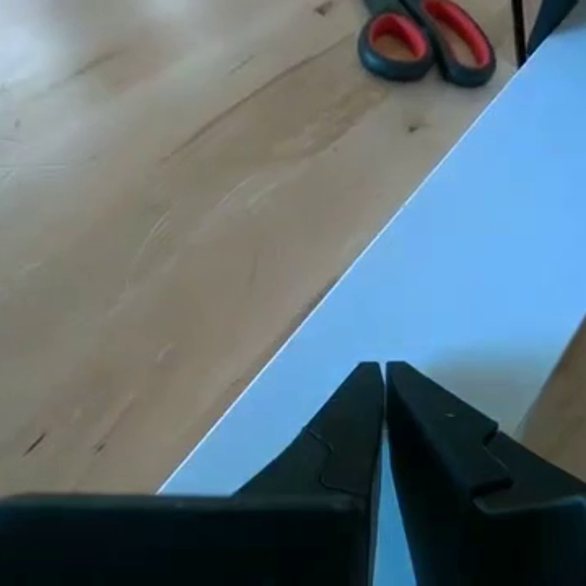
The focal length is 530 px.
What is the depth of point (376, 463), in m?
0.069
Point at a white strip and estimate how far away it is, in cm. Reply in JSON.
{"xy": [463, 298], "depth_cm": 11.7}
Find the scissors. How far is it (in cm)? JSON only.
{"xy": [427, 31], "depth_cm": 28.0}
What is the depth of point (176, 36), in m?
0.263
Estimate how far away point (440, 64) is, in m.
0.275
